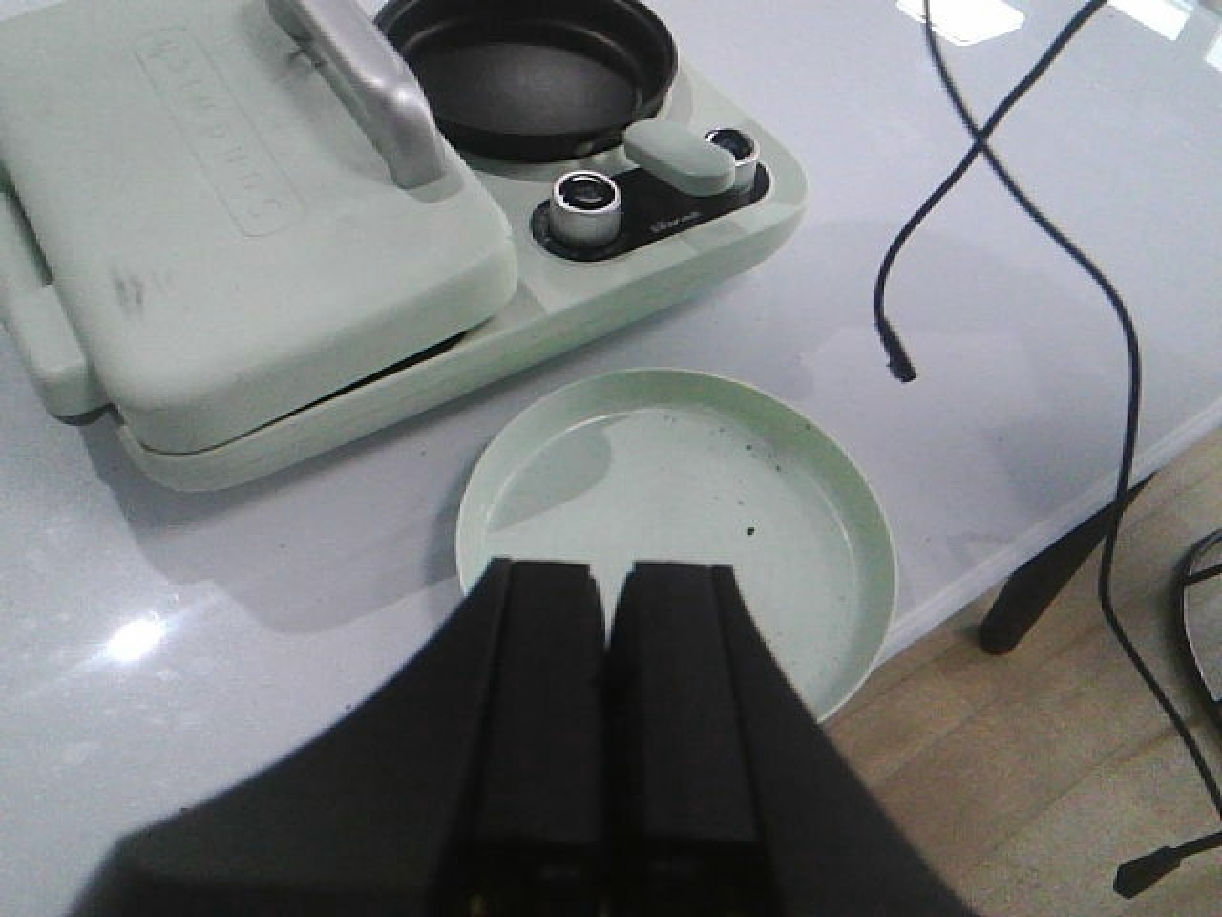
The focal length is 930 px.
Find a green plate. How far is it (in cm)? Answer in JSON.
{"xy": [841, 575], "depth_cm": 40.7}
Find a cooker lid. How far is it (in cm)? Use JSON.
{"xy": [226, 170], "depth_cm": 38.4}
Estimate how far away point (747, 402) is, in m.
0.45
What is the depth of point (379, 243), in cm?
36.8
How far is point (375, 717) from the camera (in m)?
0.08
